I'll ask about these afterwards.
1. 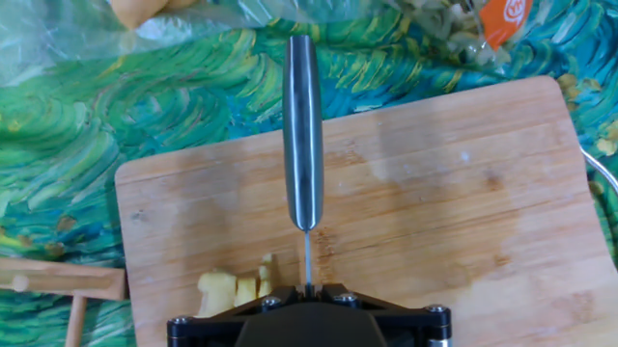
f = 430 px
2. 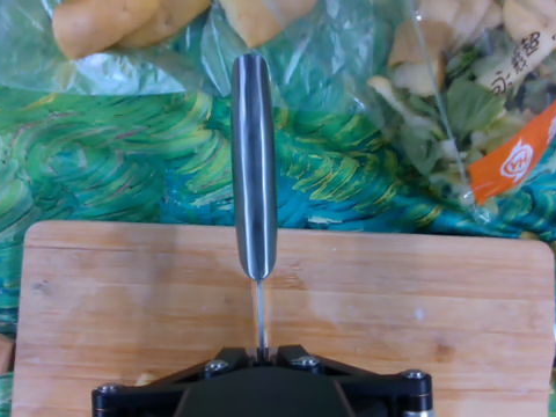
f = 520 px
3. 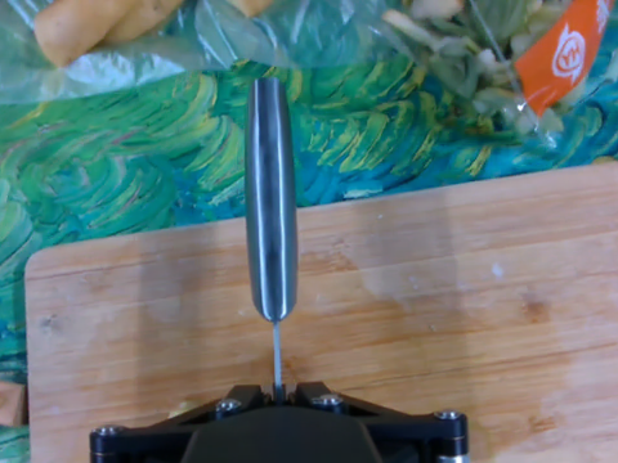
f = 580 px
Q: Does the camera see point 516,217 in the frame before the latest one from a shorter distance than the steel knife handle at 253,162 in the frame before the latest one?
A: No.
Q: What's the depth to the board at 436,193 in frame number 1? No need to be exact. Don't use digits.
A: Thirty centimetres.
